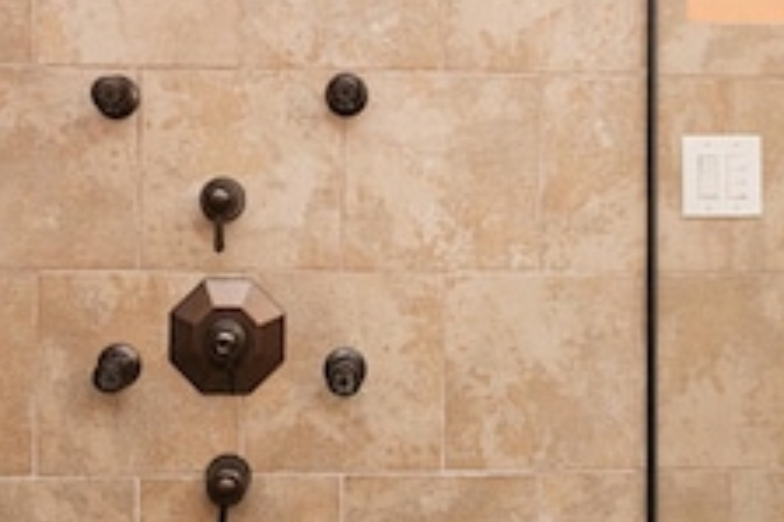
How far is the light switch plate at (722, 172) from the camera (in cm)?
140.8
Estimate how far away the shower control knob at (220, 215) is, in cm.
142.7
